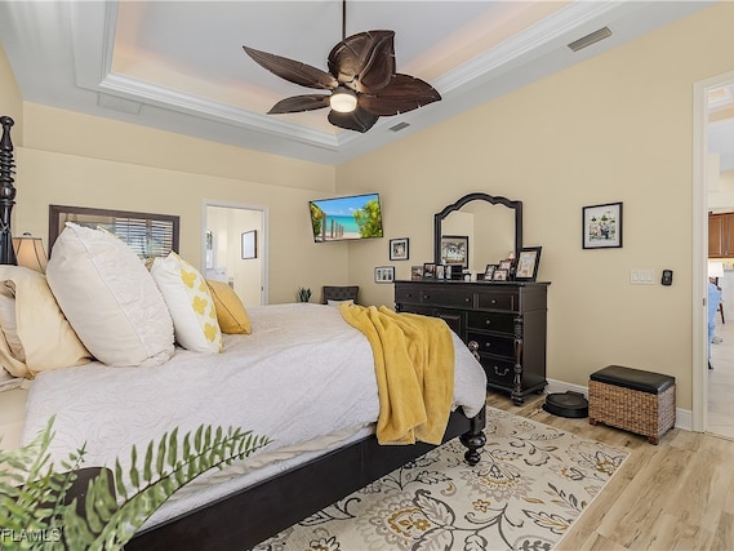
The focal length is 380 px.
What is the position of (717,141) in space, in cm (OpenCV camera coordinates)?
(574, -219, 596)

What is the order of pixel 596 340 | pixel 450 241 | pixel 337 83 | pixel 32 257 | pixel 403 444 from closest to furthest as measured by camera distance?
pixel 403 444, pixel 32 257, pixel 337 83, pixel 596 340, pixel 450 241

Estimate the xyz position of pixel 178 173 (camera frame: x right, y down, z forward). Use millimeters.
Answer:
(-2348, -1277, 4896)

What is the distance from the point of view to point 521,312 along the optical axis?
325 centimetres

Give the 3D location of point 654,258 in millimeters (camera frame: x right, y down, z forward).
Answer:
(2252, -130, 2872)

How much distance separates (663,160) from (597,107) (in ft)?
2.42

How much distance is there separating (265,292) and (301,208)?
1.41 metres

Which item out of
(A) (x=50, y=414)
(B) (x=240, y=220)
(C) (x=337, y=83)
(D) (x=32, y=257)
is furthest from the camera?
(B) (x=240, y=220)

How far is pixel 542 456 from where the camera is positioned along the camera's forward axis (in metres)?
2.33

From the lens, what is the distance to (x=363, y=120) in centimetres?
324

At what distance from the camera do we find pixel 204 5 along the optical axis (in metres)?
3.11

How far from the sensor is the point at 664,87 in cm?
282

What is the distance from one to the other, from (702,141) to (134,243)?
18.3ft

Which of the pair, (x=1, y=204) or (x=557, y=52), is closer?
(x=1, y=204)

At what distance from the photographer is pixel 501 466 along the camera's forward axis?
7.31ft

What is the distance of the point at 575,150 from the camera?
131 inches

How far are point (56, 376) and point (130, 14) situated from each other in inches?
130

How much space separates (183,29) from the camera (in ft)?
11.2

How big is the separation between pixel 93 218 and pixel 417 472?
4.40 m

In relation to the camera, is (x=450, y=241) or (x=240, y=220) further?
(x=240, y=220)

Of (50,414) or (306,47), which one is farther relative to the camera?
(306,47)

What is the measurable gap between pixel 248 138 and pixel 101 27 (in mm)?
2293

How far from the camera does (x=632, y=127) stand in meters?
2.99
